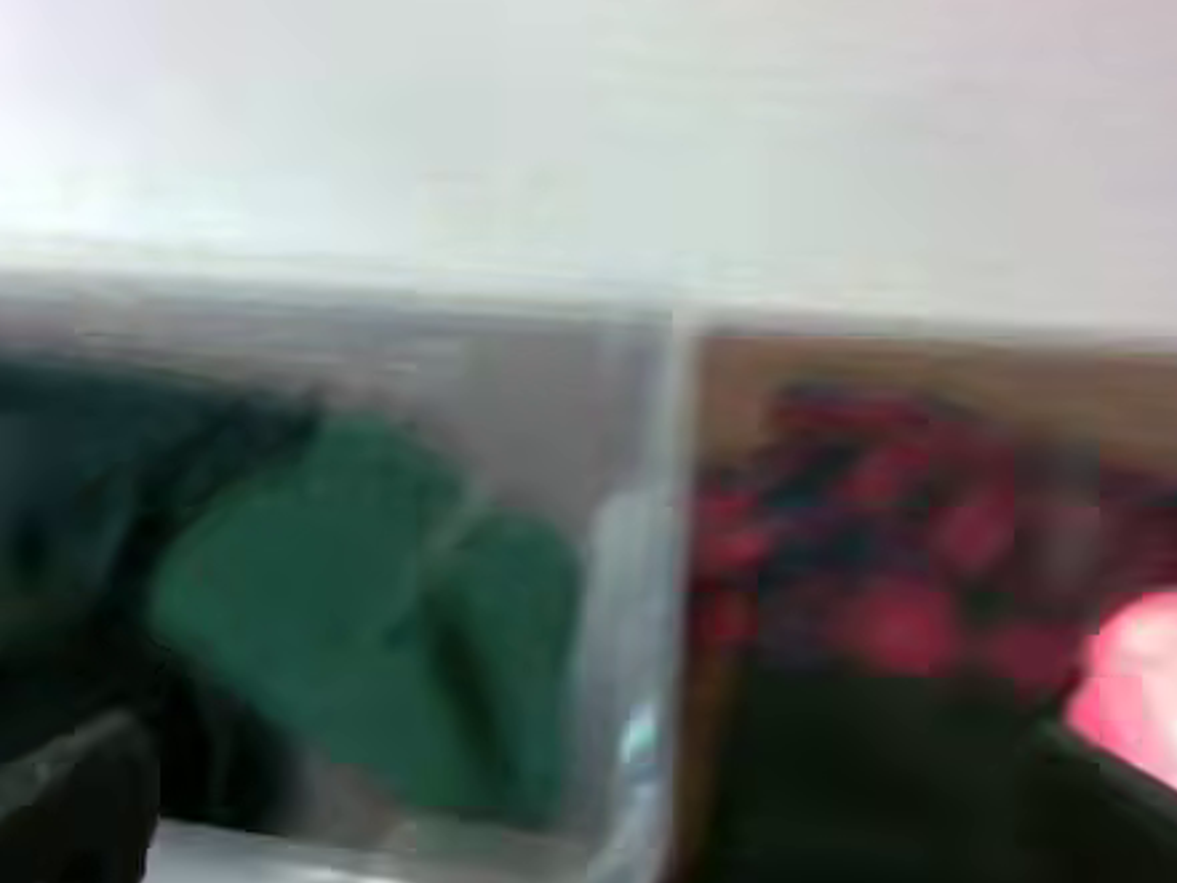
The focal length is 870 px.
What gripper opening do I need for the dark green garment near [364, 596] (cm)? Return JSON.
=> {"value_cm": 11}
